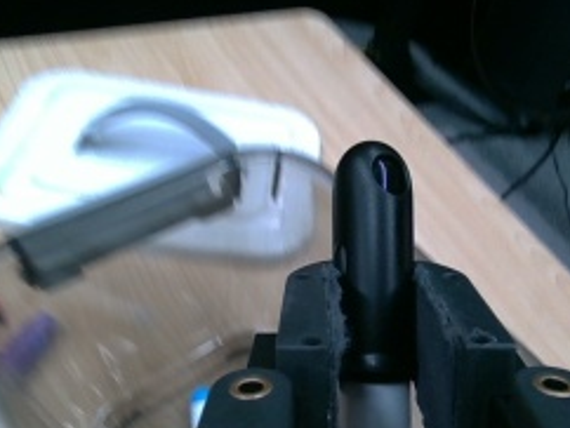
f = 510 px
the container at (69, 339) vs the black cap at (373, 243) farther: the container
